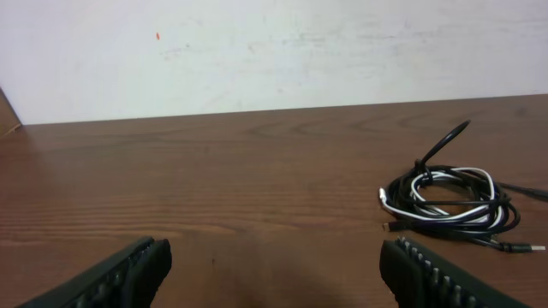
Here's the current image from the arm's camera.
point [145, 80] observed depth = 577 millimeters
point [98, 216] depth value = 356 millimeters
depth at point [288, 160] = 444 millimeters
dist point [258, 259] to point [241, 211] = 77 millimeters
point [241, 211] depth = 349 millimeters
